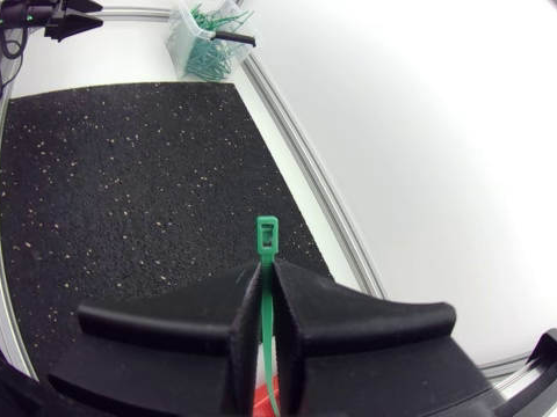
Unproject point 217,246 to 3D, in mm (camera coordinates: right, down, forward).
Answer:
(-106, 66, 449)

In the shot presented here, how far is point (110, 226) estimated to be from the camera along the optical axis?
14.01 inches

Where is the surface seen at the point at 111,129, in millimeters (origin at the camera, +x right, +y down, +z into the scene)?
(-319, -149, 416)

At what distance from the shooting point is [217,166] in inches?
20.45

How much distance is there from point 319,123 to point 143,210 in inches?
18.72

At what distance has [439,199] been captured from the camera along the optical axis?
0.472 meters

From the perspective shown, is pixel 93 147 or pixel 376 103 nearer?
pixel 93 147

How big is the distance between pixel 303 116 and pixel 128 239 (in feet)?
1.754

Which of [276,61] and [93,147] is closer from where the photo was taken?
[93,147]

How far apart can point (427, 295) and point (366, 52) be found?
57.9 centimetres

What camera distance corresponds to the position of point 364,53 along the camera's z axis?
50.3cm

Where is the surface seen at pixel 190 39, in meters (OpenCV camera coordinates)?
(-0.193, -0.373, 0.474)

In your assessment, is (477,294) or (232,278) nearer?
(232,278)

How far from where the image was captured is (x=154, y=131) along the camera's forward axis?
1.539 ft

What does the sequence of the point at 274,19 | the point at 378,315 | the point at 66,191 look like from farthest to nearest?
the point at 274,19 → the point at 66,191 → the point at 378,315

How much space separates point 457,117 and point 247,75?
602 mm

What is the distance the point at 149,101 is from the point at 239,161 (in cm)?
24.5

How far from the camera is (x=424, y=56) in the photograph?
16.01 inches

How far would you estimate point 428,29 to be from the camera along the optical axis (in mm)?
374

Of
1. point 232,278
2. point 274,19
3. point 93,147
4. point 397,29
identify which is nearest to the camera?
point 232,278

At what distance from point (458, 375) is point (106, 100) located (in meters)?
0.610

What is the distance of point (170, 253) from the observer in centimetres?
39.5

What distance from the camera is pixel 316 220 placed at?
623mm
